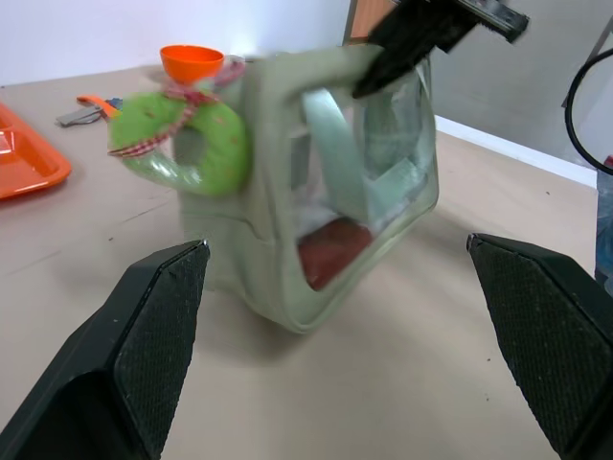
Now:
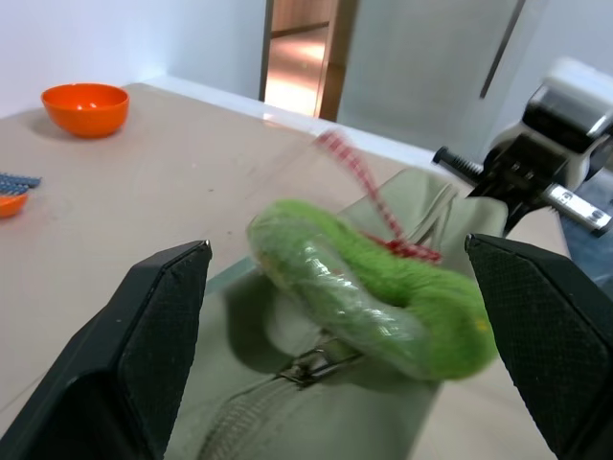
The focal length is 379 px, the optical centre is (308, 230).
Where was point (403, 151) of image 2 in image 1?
[459, 130]
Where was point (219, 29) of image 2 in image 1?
[308, 19]
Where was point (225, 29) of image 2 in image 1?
[313, 19]
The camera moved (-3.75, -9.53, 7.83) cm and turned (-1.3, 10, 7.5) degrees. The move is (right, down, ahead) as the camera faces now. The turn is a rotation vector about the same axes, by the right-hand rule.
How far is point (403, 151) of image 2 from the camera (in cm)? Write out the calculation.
In image 1: (459, 130)
Lens distortion: small
Without the rotation = (459, 130) rotated by (1.3, -10, -7.5) degrees = (374, 112)
Disparity in y = 112 - 151 = -39 px
Pixels from centre = 112 - 230 = -118 px
Depth = (focal length · move down - pixels from centre · move ahead) / disparity = (379 · (-9.53) - (-118) · 7.83) / (-39) = (-3611.87 - (-923.94)) / (-39) = -2687.93 / (-39) = 68.9 cm
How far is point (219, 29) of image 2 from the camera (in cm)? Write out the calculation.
In image 1: (308, 19)
Lens distortion: small
Without the rotation = (308, 19) rotated by (1.3, -10, -7.5) degrees = (212, 9)
Disparity in y = 9 - 29 = -20 px
Pixels from centre = 9 - 230 = -221 px
Depth = (focal length · move down - pixels from centre · move ahead) / disparity = (379 · (-9.53) - (-221) · 7.83) / (-20) = (-3611.87 - (-1730.43)) / (-20) = -1881.44 / (-20) = 94.1 cm
